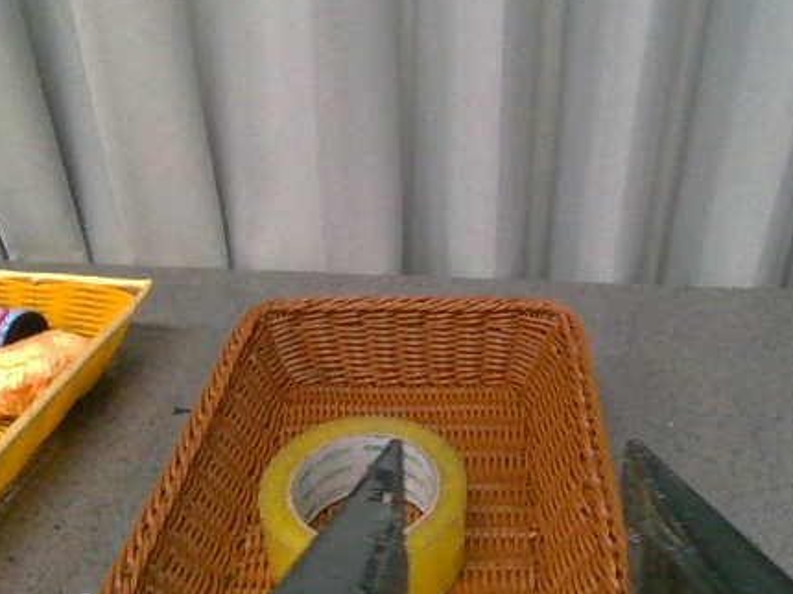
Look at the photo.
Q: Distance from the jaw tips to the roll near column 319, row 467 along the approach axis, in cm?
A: 23.2 cm
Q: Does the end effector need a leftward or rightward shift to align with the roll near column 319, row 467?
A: Left
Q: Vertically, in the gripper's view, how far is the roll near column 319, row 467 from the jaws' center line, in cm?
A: 22.2 cm down
